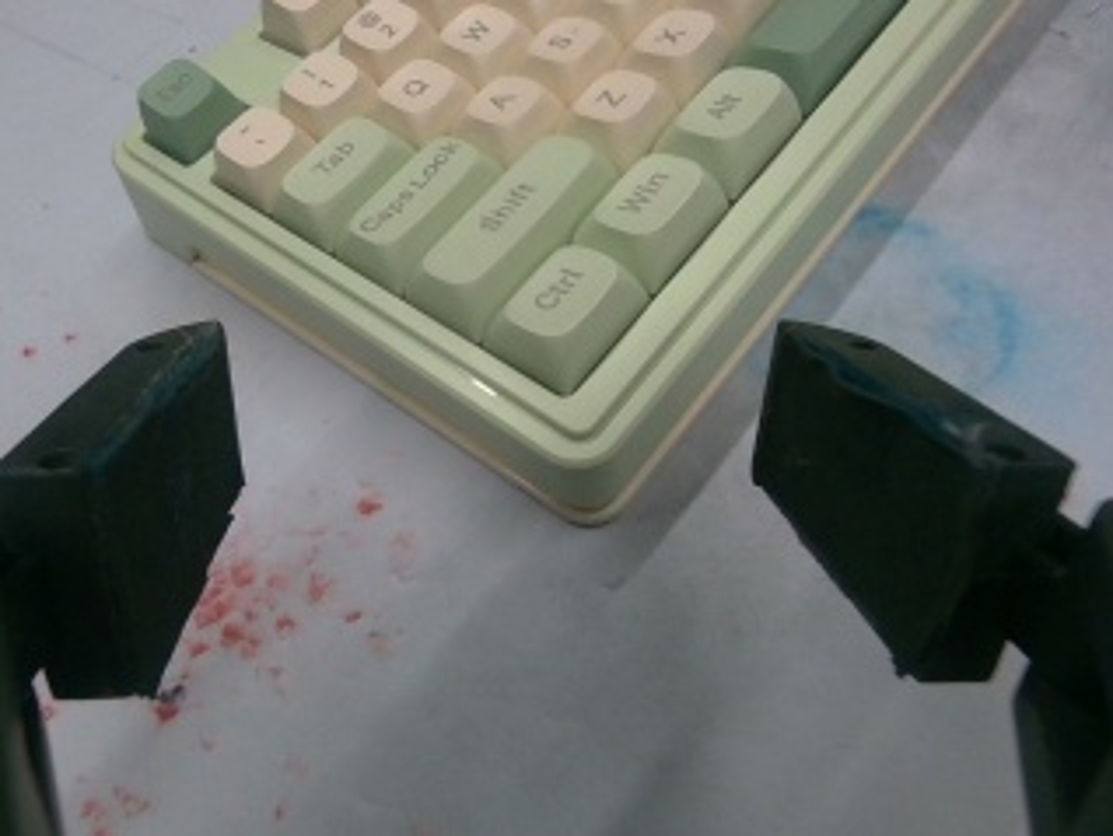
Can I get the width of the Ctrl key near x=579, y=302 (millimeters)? Something like 21 mm.
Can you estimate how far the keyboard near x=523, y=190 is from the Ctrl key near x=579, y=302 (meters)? Around 0.027 m, point to point.
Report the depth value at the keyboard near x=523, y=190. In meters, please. Around 0.132 m.
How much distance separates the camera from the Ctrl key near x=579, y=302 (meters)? About 0.118 m.
